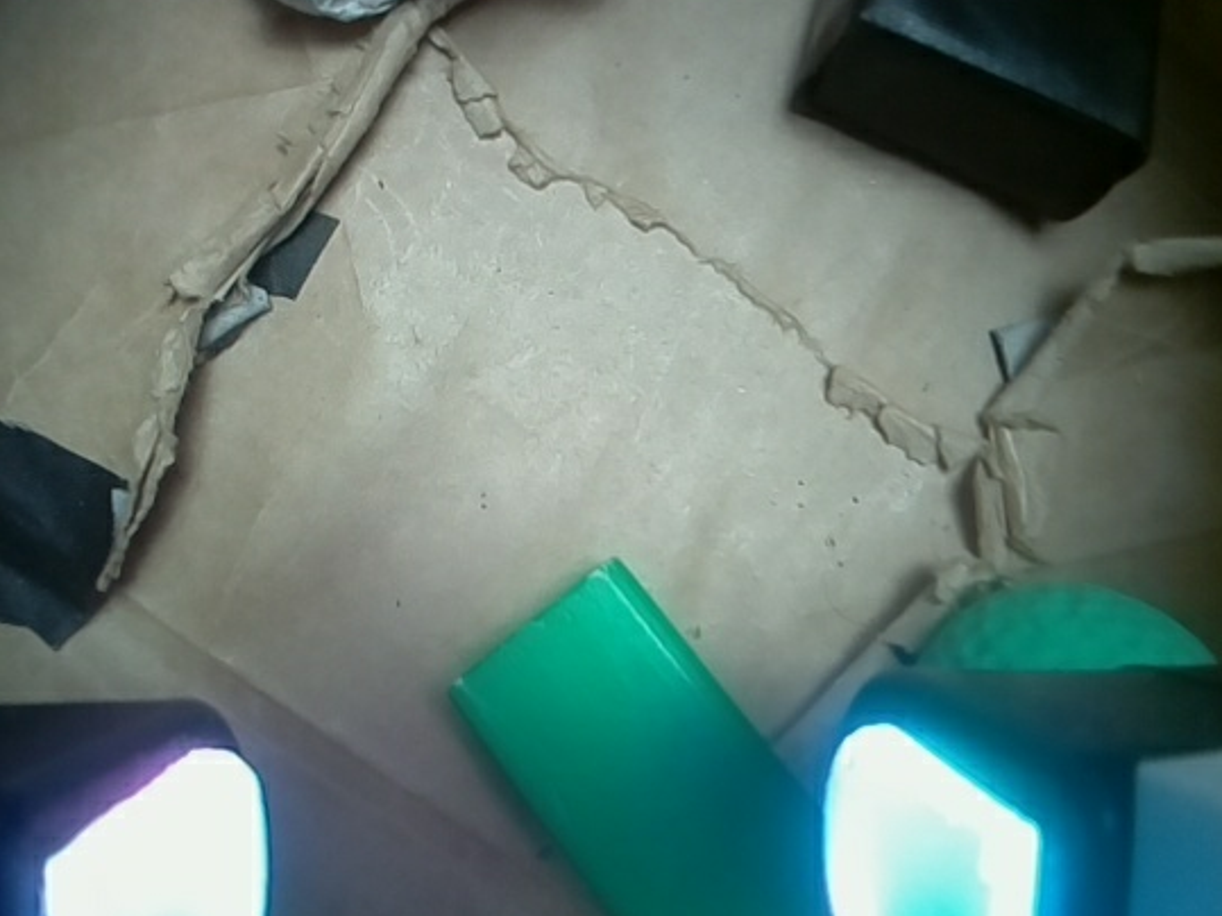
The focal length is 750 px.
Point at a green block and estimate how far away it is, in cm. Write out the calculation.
Position in the image: (615, 733)
Opposite edges: (592, 885), (771, 751)
Span in the image = √((771 - 592)² + (885 - 751)²) = 224 px
Actual span ≈ 2.9 cm
Depth = focal length × actual span / span in the image = 750 × 2.9 / 224 = 9.7 cm
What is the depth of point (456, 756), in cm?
10.9
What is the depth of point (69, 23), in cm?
10.8
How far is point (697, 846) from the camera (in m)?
0.094
